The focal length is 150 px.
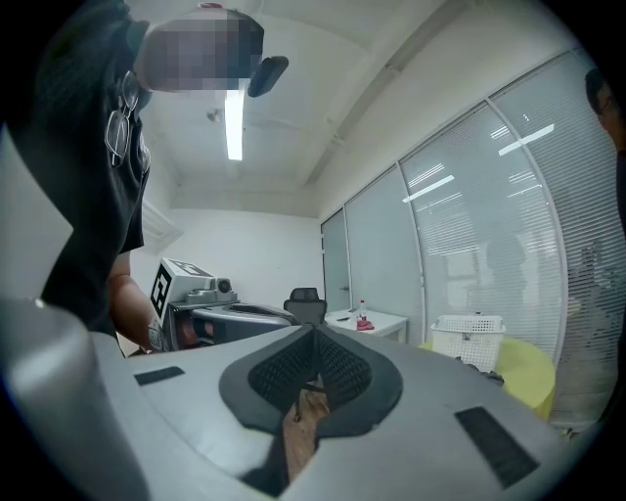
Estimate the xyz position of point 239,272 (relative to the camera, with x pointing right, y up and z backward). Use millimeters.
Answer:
(-1309, -389, -2428)

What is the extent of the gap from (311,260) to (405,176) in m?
2.152

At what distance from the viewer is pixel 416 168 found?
1172mm

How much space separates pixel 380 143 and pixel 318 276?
2460 millimetres

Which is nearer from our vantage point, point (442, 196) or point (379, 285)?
point (442, 196)

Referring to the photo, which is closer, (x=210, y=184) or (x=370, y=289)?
(x=370, y=289)

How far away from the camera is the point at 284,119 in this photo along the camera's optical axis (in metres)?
1.783

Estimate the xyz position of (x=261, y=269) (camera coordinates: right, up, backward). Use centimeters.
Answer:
(-93.9, -34.6, -257.6)

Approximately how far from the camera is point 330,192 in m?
2.745

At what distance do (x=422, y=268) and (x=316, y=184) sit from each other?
2.937 m

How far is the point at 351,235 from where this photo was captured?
2141mm

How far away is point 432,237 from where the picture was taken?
106.5 centimetres

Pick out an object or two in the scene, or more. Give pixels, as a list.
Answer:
- yellow table cover (528, 383)
- white basket (469, 345)

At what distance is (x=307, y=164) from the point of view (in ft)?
8.633

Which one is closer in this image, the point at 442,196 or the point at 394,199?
the point at 442,196

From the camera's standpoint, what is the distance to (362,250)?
75.45 inches

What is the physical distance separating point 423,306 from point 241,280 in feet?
8.522

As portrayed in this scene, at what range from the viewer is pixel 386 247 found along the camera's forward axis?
1.541 meters
